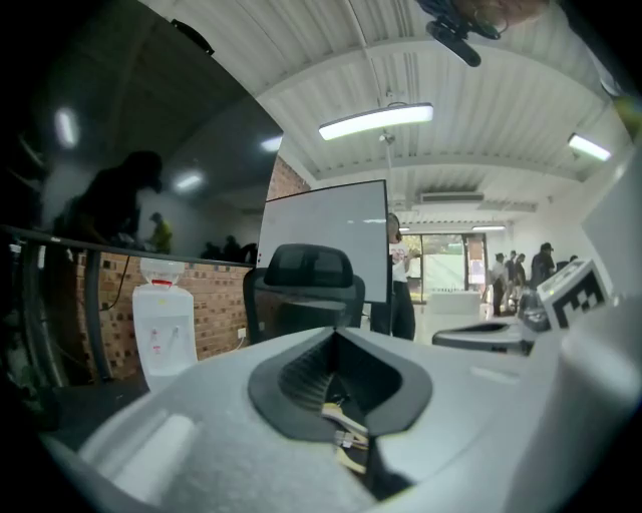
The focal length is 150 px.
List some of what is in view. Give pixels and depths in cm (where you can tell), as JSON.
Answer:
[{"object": "water dispenser", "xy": [161, 321]}, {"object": "whiteboard", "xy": [326, 236], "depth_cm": 108.0}]

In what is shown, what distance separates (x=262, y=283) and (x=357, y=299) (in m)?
0.393

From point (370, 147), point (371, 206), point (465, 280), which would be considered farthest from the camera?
point (465, 280)

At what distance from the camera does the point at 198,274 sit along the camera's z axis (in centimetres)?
89.6

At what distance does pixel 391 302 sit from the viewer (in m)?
0.862

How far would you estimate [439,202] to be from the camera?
8.551 ft

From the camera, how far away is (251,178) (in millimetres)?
491

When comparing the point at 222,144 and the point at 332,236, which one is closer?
the point at 222,144

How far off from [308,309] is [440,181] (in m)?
3.410

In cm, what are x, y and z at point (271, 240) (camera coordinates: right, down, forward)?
(-49.6, -12.0, 128.3)

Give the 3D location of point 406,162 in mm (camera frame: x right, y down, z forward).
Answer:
(1229, -1427, 1974)

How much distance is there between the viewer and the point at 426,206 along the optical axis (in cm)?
288.4

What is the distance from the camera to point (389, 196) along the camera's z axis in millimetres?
3137

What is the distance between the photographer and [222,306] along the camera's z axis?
3.474ft

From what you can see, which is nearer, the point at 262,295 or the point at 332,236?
the point at 262,295

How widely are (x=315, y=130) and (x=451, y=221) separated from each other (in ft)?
17.062

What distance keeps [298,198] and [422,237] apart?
5.140m

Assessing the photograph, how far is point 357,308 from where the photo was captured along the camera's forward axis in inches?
24.25
